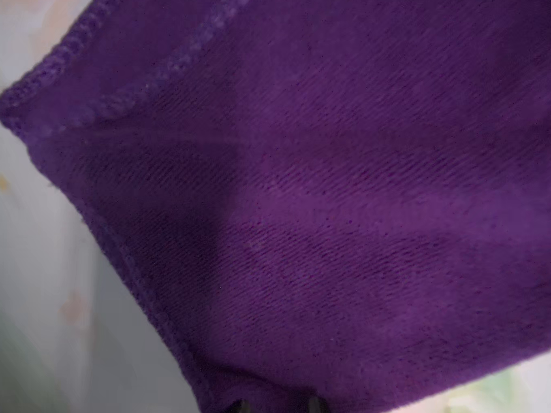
Report the horizontal and vertical correction that brings the gripper in line with the dishcloth at (362, 199).
A: right: 2.3 cm, then up: 6.3 cm
B: left: 2.3 cm, then down: 6.3 cm
C: left: 2.3 cm, then up: 6.3 cm
D: right: 2.3 cm, then down: 6.3 cm
=> A
In the approach direction, what's the distance between the fingertips and the dishcloth at (362, 199)? Measure in cm.
=> 1.3 cm
